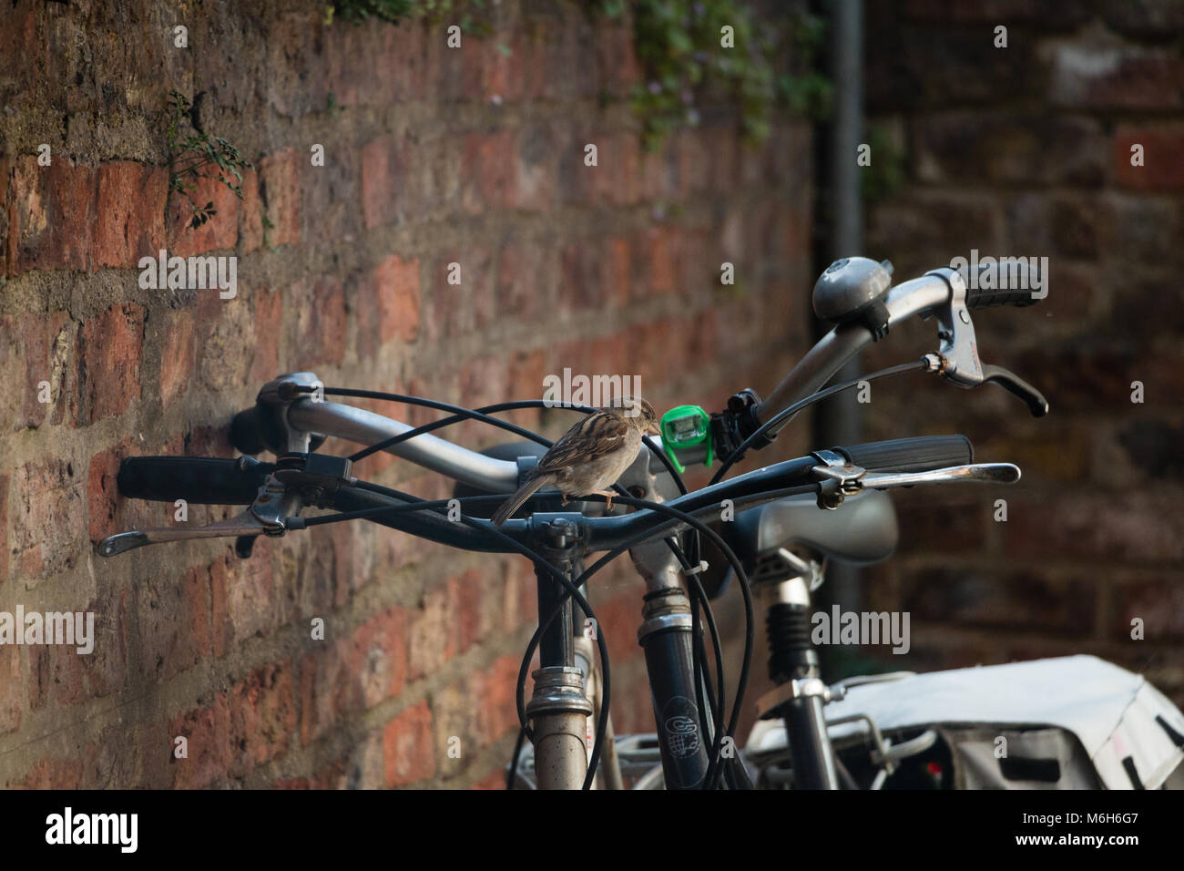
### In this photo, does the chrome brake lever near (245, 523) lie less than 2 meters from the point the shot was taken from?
Yes

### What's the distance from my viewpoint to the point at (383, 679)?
The point at (383, 679) appears at a camera distance of 1.99 meters.

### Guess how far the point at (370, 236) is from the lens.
The depth of the point at (370, 236) is 1.93 meters.

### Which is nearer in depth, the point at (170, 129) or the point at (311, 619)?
Comparing the point at (170, 129) with the point at (311, 619), the nearer to the camera is the point at (170, 129).

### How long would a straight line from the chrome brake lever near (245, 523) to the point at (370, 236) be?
From the chrome brake lever near (245, 523) to the point at (370, 236) it is 0.61 meters.

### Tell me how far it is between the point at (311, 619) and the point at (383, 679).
Going straight from the point at (311, 619) to the point at (383, 679) covers 0.18 meters.

